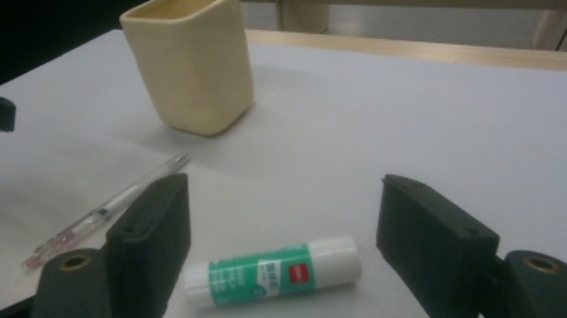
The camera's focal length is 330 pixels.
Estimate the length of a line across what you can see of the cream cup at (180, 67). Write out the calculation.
Real size ≈ 10.0 cm
Edge pixels: (145, 82), (246, 42)
Size in pixels = √((246 - 145)² + (82 - 42)²) = 109 px
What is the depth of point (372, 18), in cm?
217.5
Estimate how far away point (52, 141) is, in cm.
35.8
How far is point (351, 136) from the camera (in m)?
0.287
